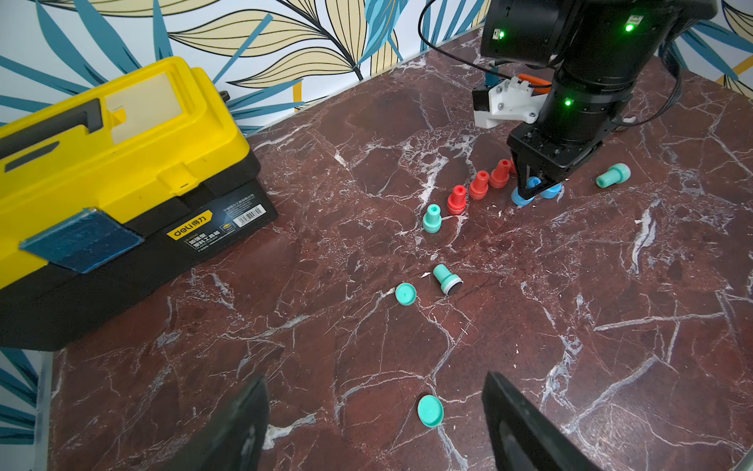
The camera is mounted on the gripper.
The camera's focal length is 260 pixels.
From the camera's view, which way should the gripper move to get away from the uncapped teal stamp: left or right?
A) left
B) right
A)

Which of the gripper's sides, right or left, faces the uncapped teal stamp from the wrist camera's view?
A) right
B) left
A)

